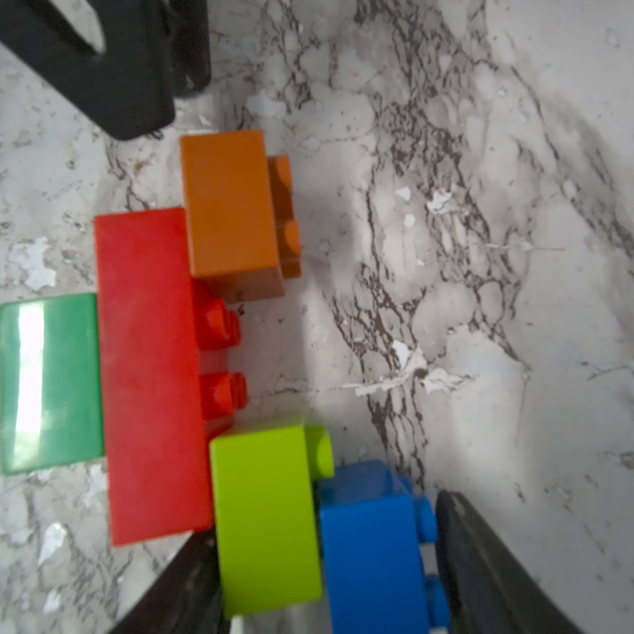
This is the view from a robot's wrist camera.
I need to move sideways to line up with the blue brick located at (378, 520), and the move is nine millimetres to the right.
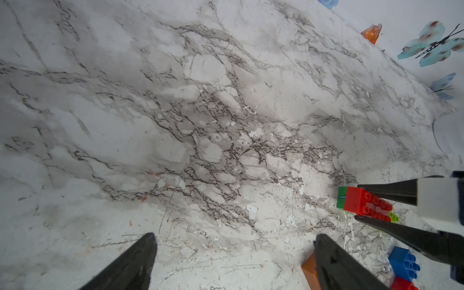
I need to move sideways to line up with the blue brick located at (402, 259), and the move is two hundred sixty-nine millimetres to the right.
